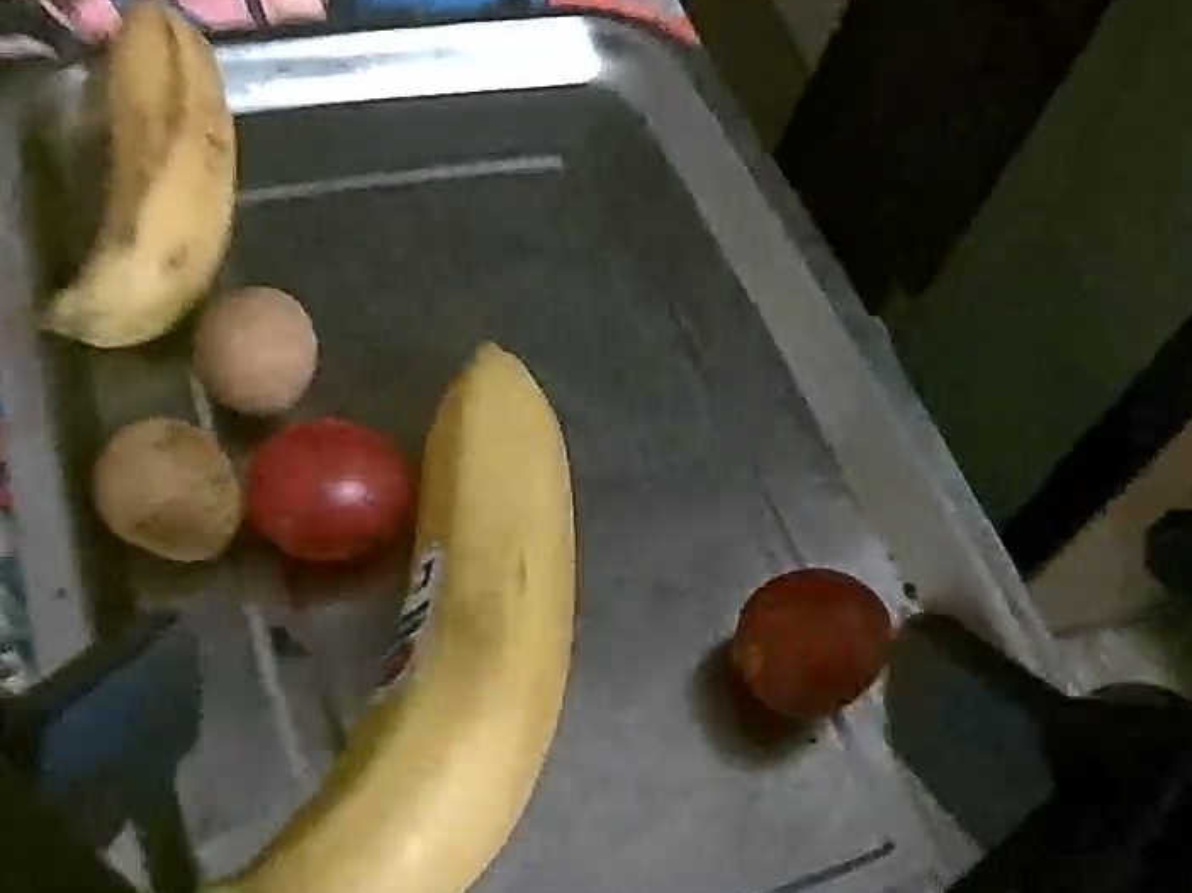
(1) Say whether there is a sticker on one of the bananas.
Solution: Yes, one of the bananas has a sticker on it.
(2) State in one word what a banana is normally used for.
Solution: Eating
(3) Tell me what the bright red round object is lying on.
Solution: The bright red round object is lying on a metal tray.
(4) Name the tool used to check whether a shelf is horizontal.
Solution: A spirit level
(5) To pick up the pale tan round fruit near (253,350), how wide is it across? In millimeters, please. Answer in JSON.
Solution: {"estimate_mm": 27}
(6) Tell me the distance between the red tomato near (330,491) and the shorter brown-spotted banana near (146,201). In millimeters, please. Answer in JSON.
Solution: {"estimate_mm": 80}
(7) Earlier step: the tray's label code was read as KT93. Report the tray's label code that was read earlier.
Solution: The tray's label code was read as KT93.
